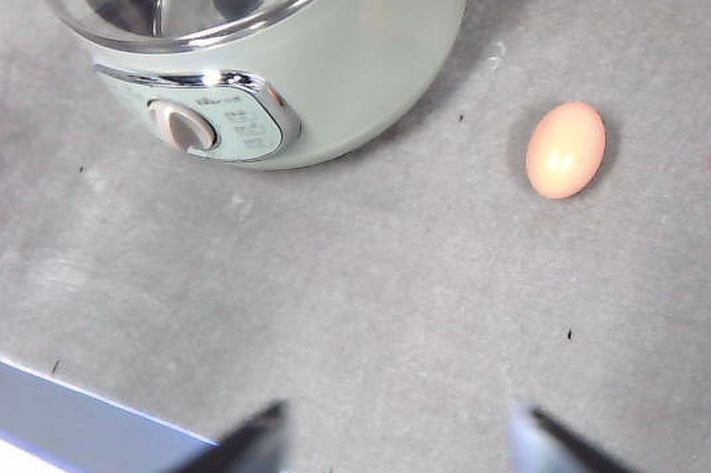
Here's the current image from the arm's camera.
The fingertips will meet the egg near (567,143) after a gripper-frame move of 94 millimetres to the right, 32 millimetres up and 234 millimetres forward.
The fingertips will meet the lid near (106,23) after a gripper-frame move of 160 millimetres to the left, 95 millimetres up and 241 millimetres forward.
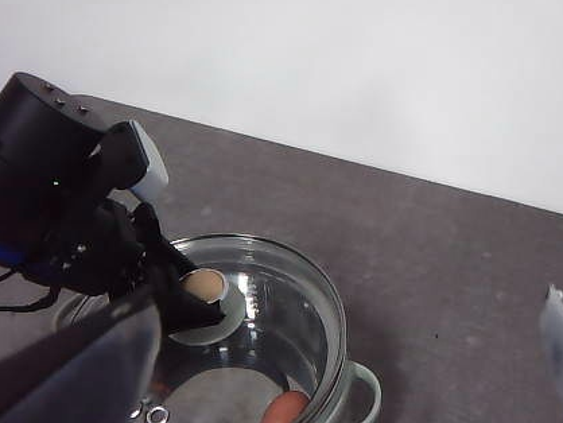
The fingertips will meet the brown egg near (288,406) after a gripper-frame move of 53 millimetres to the left, 296 millimetres down and 305 millimetres forward.
